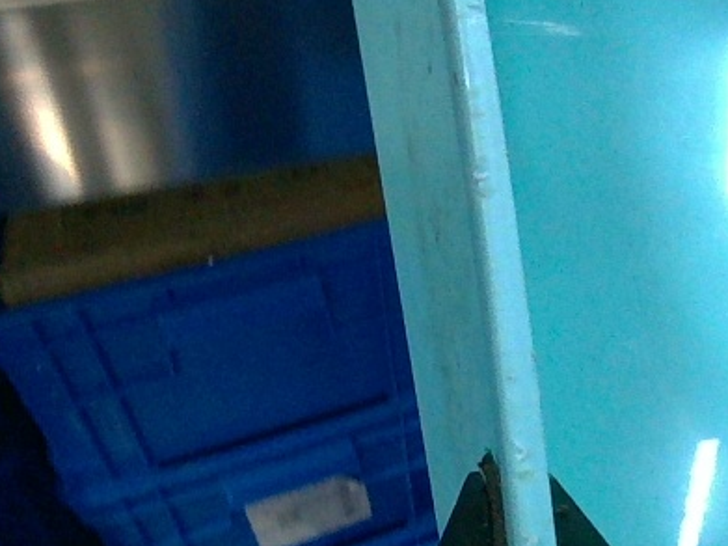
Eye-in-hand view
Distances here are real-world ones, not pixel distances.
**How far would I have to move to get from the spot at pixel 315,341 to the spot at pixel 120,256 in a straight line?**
The straight-line distance between the spot at pixel 315,341 and the spot at pixel 120,256 is 13.7cm.

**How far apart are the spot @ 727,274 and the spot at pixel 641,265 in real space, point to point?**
Measured in 3D, the distance from the spot @ 727,274 to the spot at pixel 641,265 is 2.3cm.

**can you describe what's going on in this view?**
a pale turquoise edge runs down the middle of the view, with a smooth, shiny turquoise surface to its right. on the left there's a dark blue plastic crate with a whitish patch on it, below a brown band and a shiny metallic-looking surface. a dark pointed shape pokes in at the bottom, partly behind the edge.

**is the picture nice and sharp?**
no, it's grainy and rather blurry, especially on the left side.

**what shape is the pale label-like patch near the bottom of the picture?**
it's roughly a tilted rectangle with a clipped corner.

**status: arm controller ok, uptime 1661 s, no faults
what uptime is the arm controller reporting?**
1661 s

